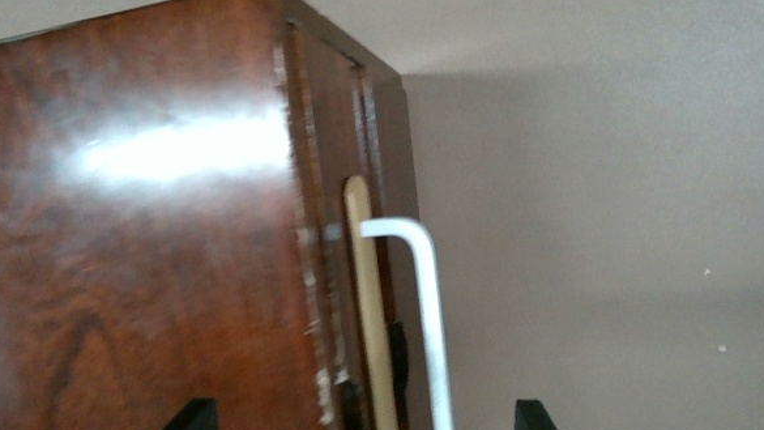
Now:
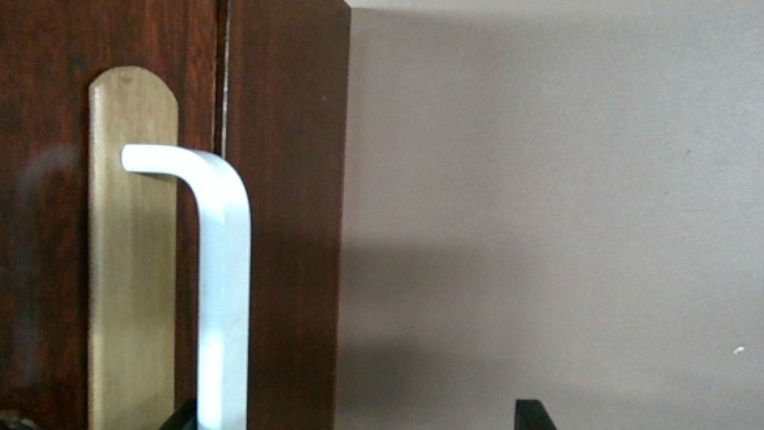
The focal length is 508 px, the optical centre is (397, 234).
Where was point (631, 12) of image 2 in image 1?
[604, 58]
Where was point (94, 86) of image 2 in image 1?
[347, 194]
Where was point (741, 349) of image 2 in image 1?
[708, 271]
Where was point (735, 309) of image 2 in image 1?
[701, 246]
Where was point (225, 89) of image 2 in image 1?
[379, 169]
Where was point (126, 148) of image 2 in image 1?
[363, 223]
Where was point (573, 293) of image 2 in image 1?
[593, 254]
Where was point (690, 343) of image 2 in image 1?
[675, 273]
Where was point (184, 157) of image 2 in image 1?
[398, 224]
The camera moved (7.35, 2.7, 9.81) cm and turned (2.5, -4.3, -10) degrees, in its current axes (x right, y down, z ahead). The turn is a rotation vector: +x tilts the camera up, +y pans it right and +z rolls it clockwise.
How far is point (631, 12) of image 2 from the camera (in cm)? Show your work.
Match in image 1: (604, 58)
Lens distortion: small
With the camera's turn undone = (604, 58) rotated by (-2.5, 4.3, 10) degrees = (673, 119)
Shift in y = 119 - 12 = 107 px
Pixels from centre = 119 - 234 = -115 px
Depth = (focal length * move down - pixels from centre * move ahead) / shift = (508 * 2.7 - (-115) * 9.81) / 107 = (1371.6 - (-1128.15)) / 107 = 2499.75 / 107 = 23.4 cm
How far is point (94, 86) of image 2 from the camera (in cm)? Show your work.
Match in image 1: (347, 194)
Lens distortion: small
With the camera's turn undone = (347, 194) rotated by (-2.5, 4.3, 10) degrees = (391, 212)
Shift in x = 391 - 94 = 297 px
Pixels from centre = 391 - 397 = -6 px
Depth = (focal length * move right - pixels from centre * move ahead) / shift = (508 * 7.35 - (-6) * 9.81) / 297 = (3733.8 - (-58.86)) / 297 = 3792.66 / 297 = 12.8 cm
